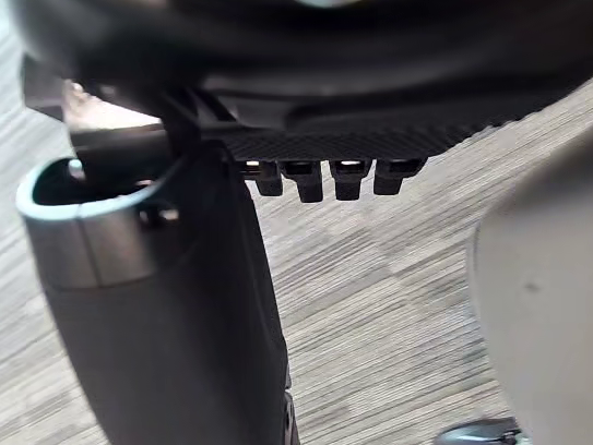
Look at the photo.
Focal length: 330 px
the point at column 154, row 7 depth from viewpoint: 4.2 centimetres
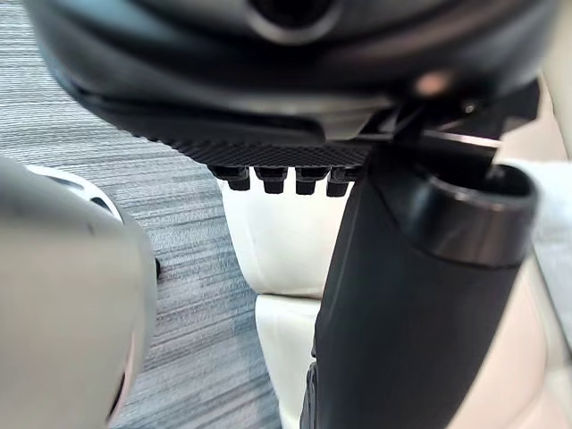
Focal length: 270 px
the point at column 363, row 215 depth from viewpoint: 5.9 centimetres
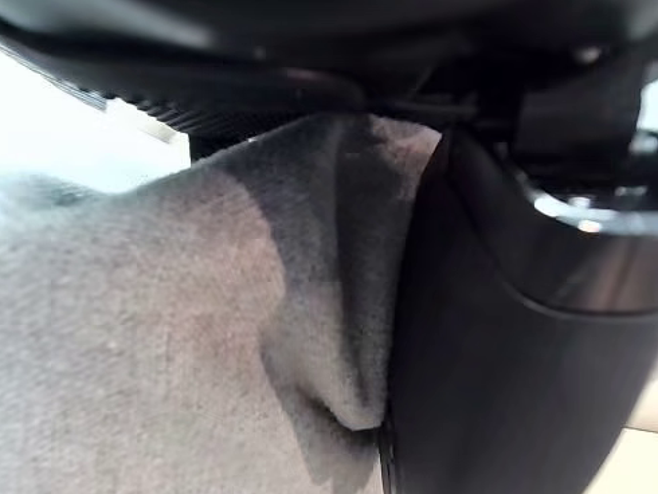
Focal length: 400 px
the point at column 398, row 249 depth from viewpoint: 6.7 centimetres
